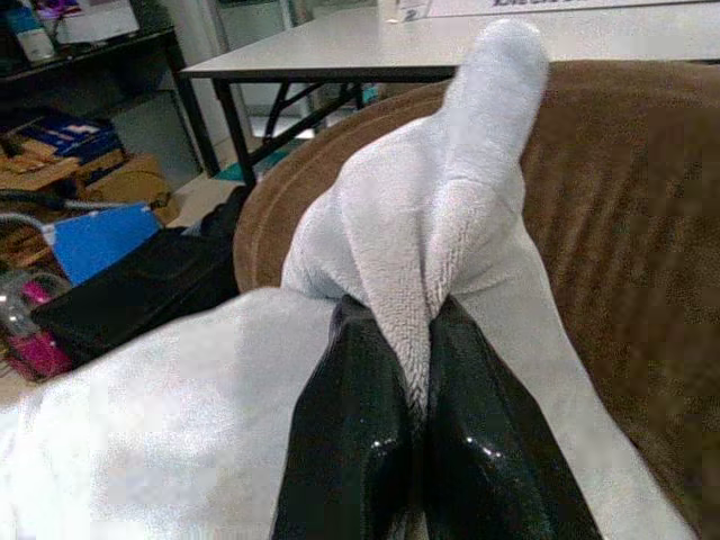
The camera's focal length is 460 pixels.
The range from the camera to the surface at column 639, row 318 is 47.4 centimetres.
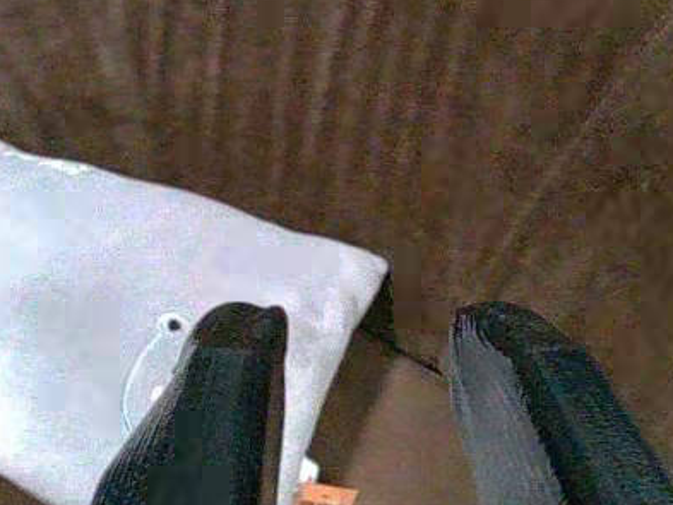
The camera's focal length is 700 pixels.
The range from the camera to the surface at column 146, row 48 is 57.5 centimetres.
